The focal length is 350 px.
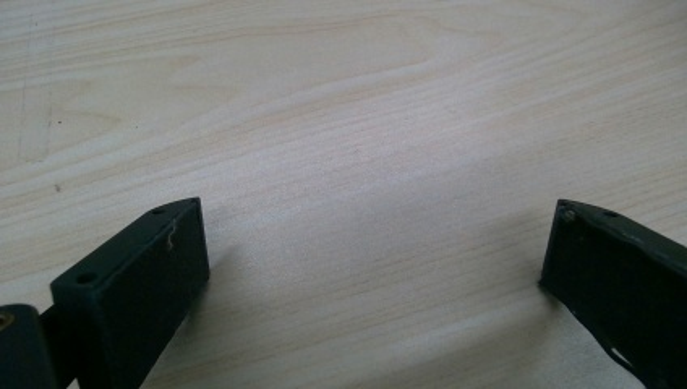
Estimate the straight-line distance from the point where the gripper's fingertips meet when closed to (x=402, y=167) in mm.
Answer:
21

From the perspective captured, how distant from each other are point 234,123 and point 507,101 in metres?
0.102

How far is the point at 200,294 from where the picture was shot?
0.106 metres

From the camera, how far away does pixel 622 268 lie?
66 millimetres

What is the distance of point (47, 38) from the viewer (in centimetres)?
14.5

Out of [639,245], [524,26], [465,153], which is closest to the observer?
[639,245]

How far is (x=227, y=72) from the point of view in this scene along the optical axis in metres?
0.138

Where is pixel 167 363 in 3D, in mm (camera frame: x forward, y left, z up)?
(99, 50, -48)

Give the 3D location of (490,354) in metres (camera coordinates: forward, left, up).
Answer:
(0.100, -0.042, -0.046)

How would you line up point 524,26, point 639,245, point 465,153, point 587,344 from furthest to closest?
point 524,26 → point 465,153 → point 587,344 → point 639,245

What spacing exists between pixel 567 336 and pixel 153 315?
0.109m

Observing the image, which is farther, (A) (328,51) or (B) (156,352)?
(A) (328,51)

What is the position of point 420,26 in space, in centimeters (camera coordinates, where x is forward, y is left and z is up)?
(14.8, -3.2, 7.1)

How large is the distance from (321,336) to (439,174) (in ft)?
0.211

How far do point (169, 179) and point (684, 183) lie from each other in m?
0.177

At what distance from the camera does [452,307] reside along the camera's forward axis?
0.105 metres

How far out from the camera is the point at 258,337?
0.334 ft

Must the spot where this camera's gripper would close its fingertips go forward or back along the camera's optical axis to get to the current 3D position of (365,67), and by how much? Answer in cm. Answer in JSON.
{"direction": "forward", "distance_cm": 2.5}

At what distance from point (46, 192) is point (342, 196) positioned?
0.099 metres

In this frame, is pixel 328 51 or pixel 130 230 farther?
pixel 328 51

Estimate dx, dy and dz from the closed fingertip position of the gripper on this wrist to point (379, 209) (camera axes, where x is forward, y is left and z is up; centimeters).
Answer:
(0.2, -0.2, 0.3)

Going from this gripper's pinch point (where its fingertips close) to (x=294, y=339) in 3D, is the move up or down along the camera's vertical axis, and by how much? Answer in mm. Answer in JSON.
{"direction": "down", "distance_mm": 34}

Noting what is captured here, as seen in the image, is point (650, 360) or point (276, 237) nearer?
point (650, 360)

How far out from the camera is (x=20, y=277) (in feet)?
0.354

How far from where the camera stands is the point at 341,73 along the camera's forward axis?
0.138m

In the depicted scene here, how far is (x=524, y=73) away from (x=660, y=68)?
0.184 ft

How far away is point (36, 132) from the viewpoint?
12.6 cm
